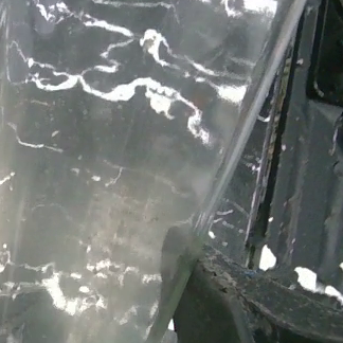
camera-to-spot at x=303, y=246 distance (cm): 32.3
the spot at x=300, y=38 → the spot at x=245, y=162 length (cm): 11.7
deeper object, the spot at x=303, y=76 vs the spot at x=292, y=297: spot at x=303, y=76
